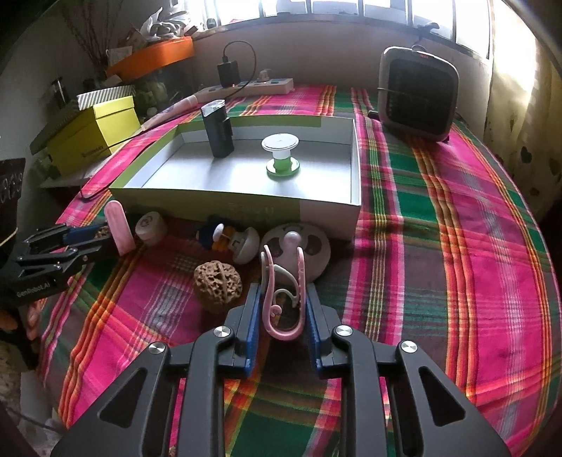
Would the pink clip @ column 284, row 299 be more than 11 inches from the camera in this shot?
no

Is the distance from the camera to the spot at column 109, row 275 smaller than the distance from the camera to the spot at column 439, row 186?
yes

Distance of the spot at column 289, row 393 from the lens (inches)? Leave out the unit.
3.7

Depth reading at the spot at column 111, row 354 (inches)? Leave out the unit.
4.2

